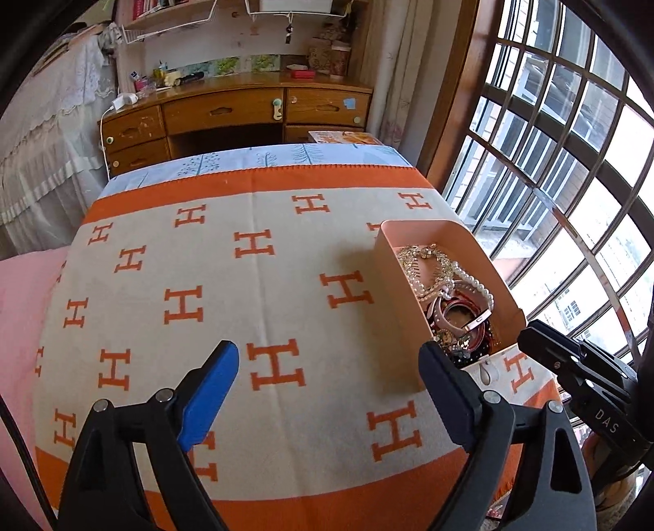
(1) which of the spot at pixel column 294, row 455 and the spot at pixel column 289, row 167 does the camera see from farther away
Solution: The spot at pixel column 289, row 167.
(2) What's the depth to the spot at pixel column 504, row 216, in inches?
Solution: 50.1 inches.
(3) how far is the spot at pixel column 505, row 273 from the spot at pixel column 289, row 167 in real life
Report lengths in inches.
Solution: 73.2 inches.
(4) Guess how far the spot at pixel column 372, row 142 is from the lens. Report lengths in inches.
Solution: 30.6 inches.
